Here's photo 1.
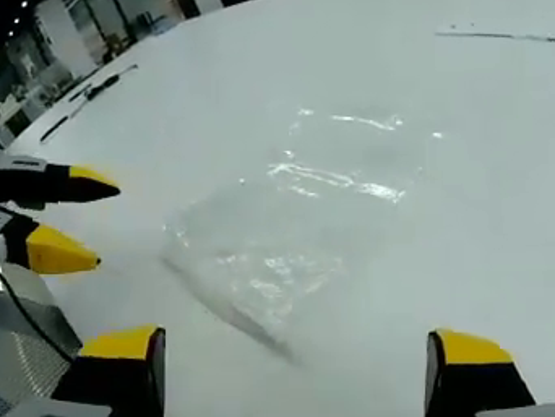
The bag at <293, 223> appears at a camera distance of 0.266 m.
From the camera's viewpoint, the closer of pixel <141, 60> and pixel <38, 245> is pixel <38, 245>.
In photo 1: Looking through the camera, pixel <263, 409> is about 0.170 m away.
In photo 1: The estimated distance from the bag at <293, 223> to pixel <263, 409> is 0.142 m.
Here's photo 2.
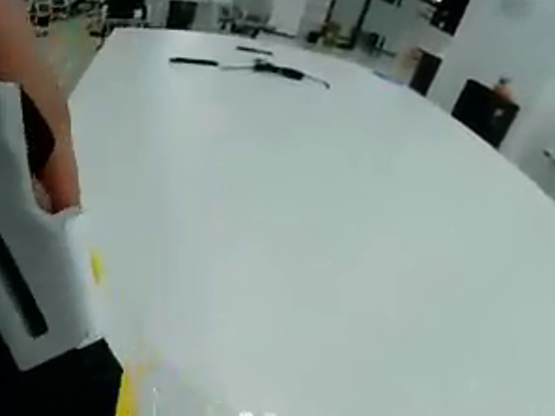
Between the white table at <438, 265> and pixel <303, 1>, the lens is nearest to the white table at <438, 265>.
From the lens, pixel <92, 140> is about 0.459 m away.
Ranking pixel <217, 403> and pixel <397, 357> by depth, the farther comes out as pixel <397, 357>.
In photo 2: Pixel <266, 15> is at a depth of 4.264 m.
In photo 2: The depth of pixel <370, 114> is 0.892 m.
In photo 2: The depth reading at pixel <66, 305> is 0.079 m.
